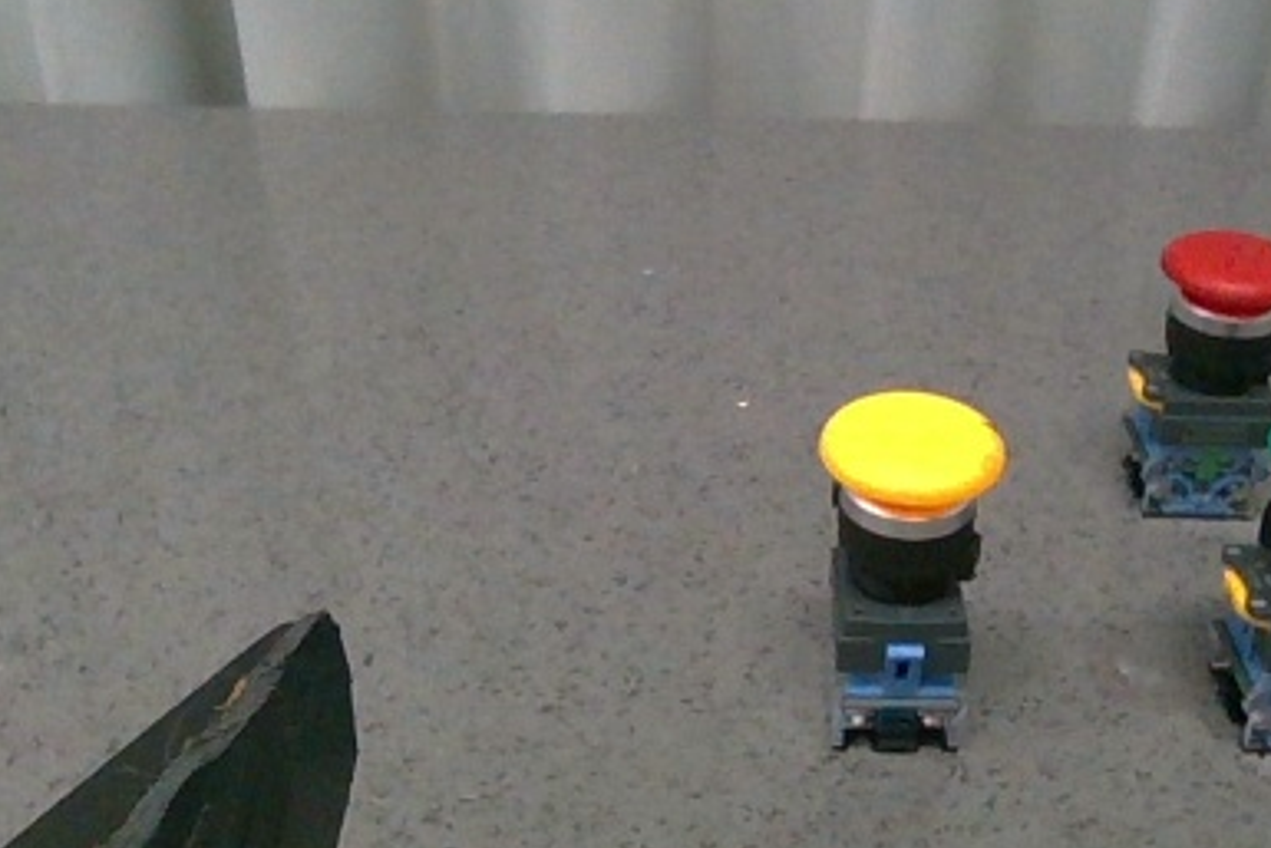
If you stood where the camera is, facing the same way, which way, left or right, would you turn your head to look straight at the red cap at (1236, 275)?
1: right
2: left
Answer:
1: right
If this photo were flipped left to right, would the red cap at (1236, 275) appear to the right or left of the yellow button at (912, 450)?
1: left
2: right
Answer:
1: left
